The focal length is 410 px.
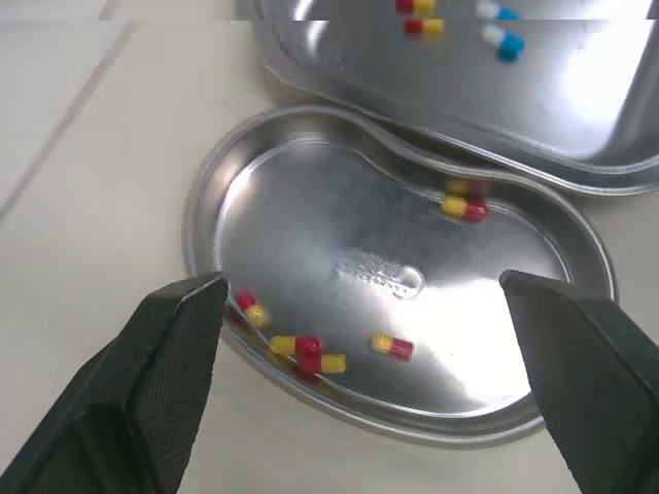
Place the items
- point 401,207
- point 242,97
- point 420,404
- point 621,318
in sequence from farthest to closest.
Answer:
point 242,97 → point 401,207 → point 420,404 → point 621,318

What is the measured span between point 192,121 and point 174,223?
0.055 m

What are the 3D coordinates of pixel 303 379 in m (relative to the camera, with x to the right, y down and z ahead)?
(-0.011, 0.050, 0.154)

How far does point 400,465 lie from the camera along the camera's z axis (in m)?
0.153

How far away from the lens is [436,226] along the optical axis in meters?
0.181

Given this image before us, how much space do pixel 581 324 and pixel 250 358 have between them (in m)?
0.115

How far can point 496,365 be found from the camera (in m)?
0.162

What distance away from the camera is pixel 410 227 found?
0.599 ft

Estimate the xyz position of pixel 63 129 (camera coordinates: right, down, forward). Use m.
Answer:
(-0.147, -0.066, 0.219)

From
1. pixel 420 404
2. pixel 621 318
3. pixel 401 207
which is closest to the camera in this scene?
pixel 621 318

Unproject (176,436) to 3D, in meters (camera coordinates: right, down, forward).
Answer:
(-0.027, 0.032, 0.069)

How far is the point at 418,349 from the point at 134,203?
0.152 m

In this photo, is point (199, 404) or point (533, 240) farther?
point (533, 240)

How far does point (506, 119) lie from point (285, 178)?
10.8 cm

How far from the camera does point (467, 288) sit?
0.173 m

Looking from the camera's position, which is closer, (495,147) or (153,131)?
(495,147)

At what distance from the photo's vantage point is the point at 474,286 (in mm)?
172

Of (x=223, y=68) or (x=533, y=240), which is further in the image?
(x=223, y=68)

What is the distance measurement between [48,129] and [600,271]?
10.89 inches

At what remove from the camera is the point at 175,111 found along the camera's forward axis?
8.28 inches

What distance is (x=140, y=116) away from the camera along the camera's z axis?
0.213 m

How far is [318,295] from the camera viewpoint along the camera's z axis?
18.0 centimetres

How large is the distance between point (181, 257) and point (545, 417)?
159 mm
